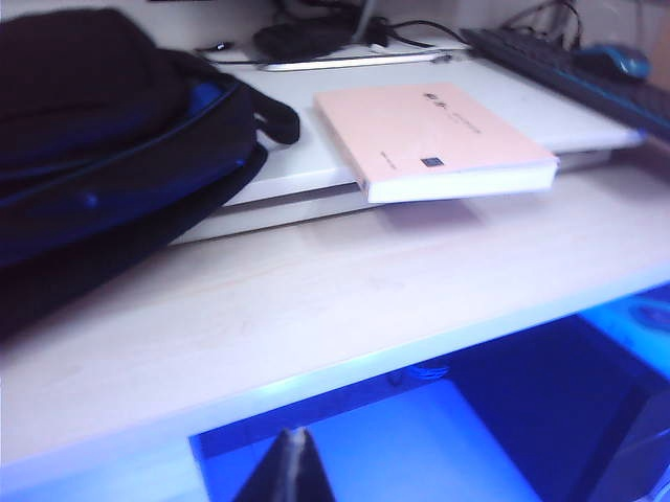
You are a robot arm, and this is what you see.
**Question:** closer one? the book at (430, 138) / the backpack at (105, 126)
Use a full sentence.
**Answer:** In the depth comparison of the book at (430, 138) and the backpack at (105, 126), the closer one is the backpack.

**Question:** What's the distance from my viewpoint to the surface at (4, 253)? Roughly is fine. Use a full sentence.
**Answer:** Measured from the camera, the surface at (4, 253) is 25 cm away.

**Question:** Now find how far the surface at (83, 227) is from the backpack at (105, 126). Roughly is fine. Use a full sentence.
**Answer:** The distance separating the backpack at (105, 126) and the surface at (83, 227) is roughly 6 cm.

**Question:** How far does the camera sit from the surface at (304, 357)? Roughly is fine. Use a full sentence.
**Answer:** As far as I can tell, the surface at (304, 357) is 30 cm from the camera.

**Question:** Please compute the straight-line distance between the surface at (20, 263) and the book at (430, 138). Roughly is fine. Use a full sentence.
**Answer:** distance from the surface at (20, 263) to the book at (430, 138) is roughly 31 cm

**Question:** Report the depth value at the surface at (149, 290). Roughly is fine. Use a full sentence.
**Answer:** The depth of the surface at (149, 290) is 35 cm.

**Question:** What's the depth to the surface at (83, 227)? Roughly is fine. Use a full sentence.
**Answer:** The photo places the surface at (83, 227) at a depth of 27 cm.

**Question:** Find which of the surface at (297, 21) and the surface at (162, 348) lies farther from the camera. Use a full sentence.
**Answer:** In this photo, of the surface at (297, 21) and the surface at (162, 348), the more distant one is the surface at (297, 21).

